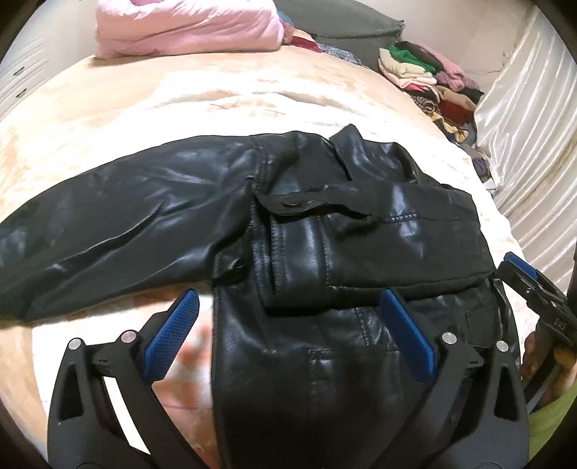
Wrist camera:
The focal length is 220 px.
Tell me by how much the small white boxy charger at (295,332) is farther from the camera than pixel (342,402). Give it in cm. not in frame
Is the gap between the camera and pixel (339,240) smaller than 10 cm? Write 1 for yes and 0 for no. 0
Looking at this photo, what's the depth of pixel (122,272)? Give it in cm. 12.2
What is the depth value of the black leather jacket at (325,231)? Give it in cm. 17.6
